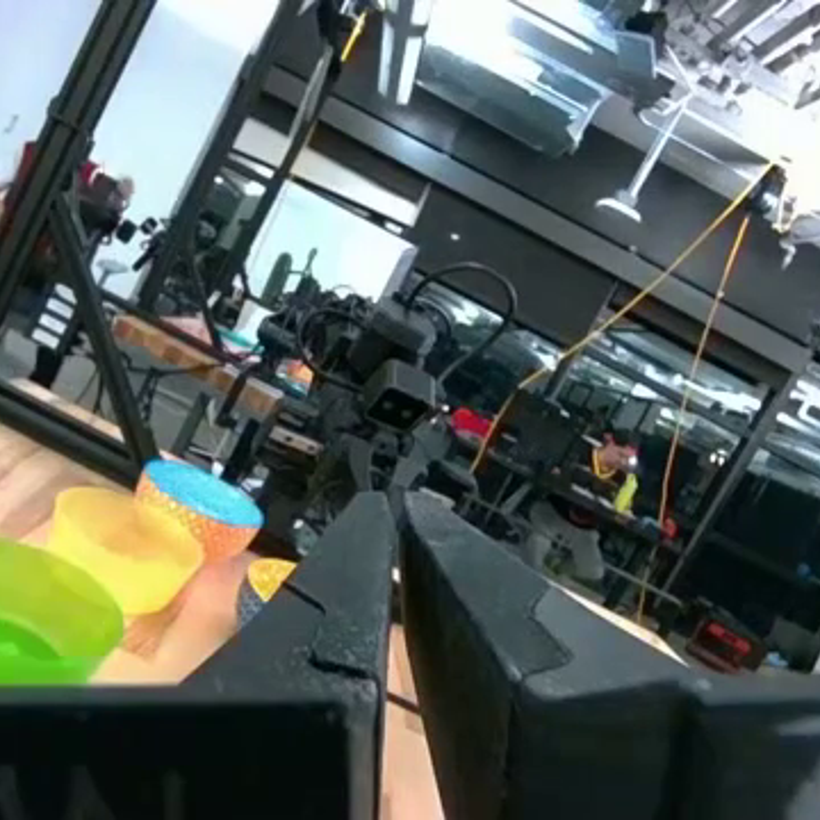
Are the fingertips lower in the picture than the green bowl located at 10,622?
no
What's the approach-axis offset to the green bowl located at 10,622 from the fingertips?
27.3 cm
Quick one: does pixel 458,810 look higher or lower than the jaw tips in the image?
lower
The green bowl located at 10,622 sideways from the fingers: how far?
left 20.7 cm
